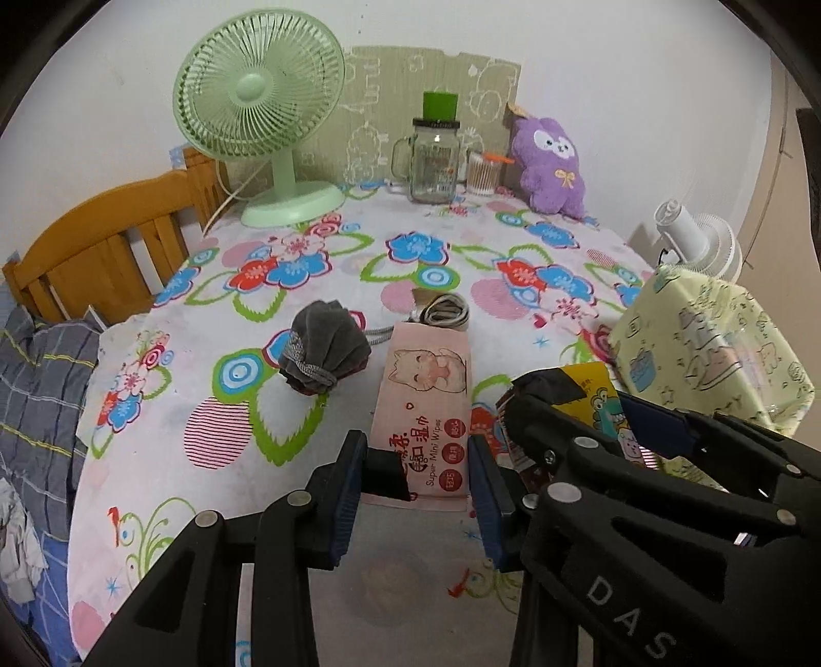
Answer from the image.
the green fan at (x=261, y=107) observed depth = 239 mm
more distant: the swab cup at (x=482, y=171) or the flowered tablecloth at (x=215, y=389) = the swab cup
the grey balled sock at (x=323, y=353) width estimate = 61 mm
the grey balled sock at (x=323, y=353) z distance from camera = 188 mm
